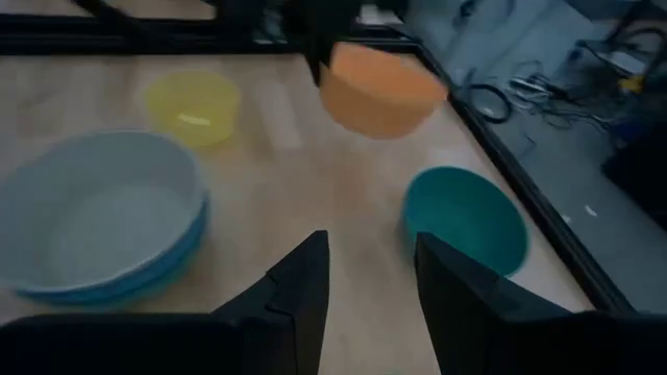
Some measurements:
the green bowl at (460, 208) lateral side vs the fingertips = Right
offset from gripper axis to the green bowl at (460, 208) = Right: 5.9 inches, down: 4.9 inches
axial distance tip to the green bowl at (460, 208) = 12.3 inches
